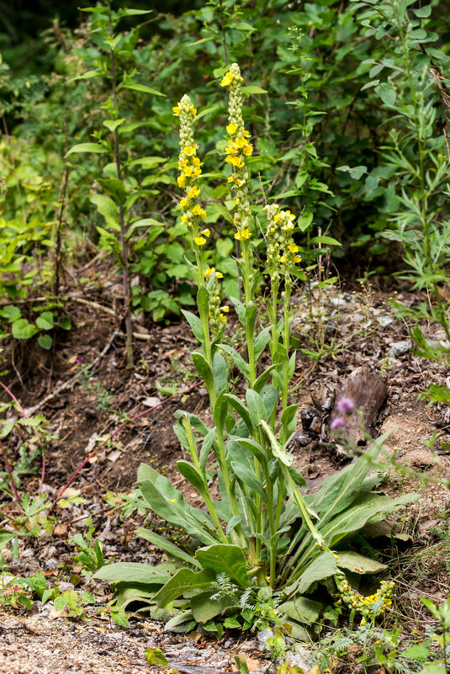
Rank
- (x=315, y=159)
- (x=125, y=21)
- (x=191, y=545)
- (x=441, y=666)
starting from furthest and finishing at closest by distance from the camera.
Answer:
1. (x=125, y=21)
2. (x=315, y=159)
3. (x=191, y=545)
4. (x=441, y=666)

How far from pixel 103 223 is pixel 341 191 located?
2018 millimetres

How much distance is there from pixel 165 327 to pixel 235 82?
2.22 metres

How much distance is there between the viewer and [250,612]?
2.14m

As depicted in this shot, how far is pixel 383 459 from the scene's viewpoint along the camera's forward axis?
2.66m

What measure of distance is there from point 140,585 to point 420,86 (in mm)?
2011

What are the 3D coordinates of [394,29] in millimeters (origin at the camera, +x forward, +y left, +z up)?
(3406, -933, 1699)

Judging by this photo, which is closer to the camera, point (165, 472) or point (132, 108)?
point (165, 472)

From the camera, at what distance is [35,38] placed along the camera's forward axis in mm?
8250

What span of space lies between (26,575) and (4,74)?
5.12 meters

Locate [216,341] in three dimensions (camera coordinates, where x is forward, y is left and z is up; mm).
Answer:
(2232, 30, -15)

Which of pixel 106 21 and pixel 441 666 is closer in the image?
pixel 441 666

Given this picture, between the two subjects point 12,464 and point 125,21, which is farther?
point 125,21

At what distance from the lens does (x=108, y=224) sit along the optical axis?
12.3ft

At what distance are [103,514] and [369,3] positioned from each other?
2937 mm

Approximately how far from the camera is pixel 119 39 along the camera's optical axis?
342cm

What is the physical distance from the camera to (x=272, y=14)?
4.72m

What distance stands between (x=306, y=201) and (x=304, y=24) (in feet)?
4.21

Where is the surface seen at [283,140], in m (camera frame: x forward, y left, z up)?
(4.27, -0.41, 1.36)

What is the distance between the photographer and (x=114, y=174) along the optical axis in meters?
3.88

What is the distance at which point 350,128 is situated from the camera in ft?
15.1

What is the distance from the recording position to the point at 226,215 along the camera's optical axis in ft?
10.7

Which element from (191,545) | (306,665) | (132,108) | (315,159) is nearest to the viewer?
(306,665)
